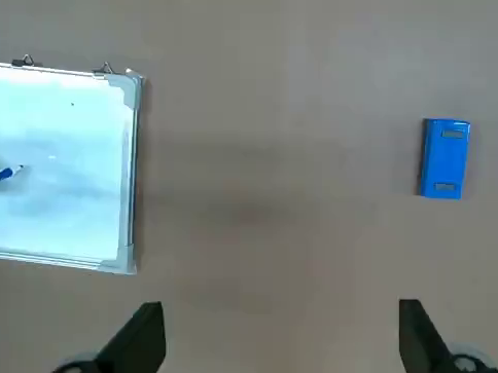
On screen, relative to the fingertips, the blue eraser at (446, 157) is higher.
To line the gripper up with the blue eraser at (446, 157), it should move 19.5 cm to the right and 1.7 cm up.
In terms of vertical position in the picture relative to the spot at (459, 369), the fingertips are further up.
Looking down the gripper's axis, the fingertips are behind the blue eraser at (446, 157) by 38.7 cm.
